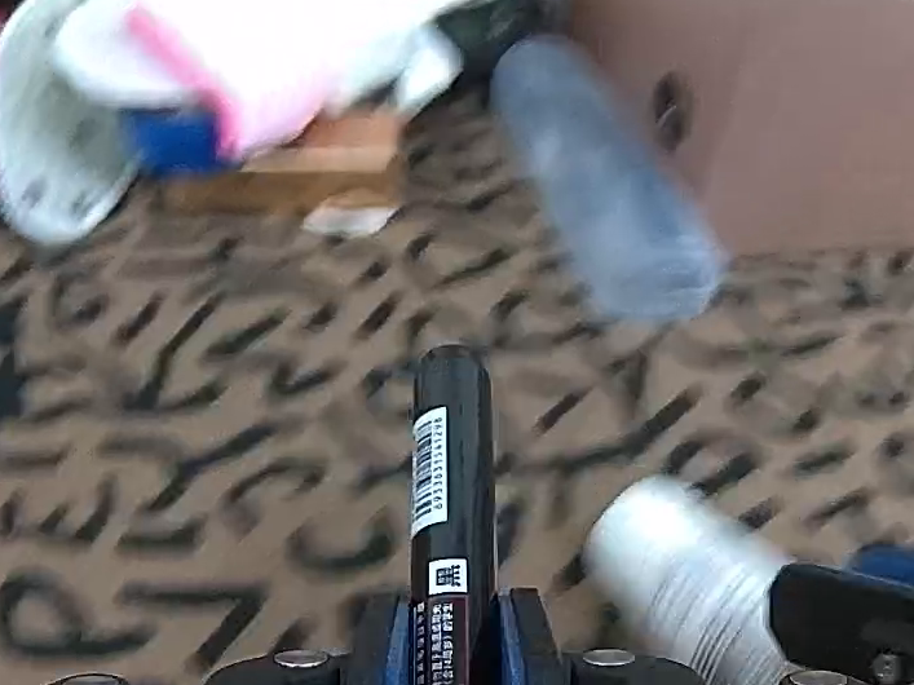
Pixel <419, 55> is 0.035 m above the bed.
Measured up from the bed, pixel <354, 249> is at 0.000 m.
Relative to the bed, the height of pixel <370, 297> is 0.000 m.
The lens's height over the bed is 0.201 m.
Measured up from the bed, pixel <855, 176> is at 0.036 m.
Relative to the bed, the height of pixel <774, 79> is 0.076 m.
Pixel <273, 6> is 0.064 m above the bed.
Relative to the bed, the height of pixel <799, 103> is 0.067 m.
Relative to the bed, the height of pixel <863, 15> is 0.102 m.
